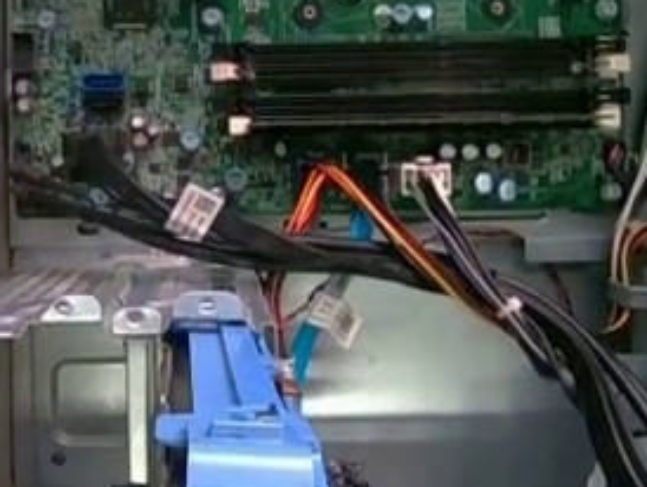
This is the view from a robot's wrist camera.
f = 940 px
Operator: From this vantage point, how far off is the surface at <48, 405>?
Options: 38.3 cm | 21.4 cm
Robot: 38.3 cm
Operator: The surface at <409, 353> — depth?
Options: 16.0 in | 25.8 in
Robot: 16.0 in
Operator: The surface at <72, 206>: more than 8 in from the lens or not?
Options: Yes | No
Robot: Yes
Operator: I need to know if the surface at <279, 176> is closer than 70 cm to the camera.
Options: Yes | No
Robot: Yes
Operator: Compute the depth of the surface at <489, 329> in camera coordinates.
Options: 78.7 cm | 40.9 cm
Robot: 40.9 cm
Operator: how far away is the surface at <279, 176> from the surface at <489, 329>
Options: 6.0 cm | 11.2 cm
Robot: 11.2 cm
